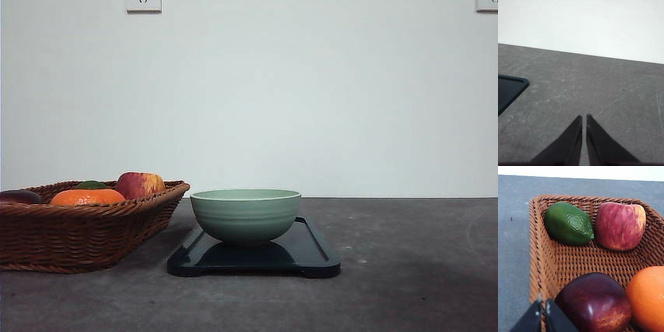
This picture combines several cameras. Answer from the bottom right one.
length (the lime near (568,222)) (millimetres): 84
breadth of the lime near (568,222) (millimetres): 57
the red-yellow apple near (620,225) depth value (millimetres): 330
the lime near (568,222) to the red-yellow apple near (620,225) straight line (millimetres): 71
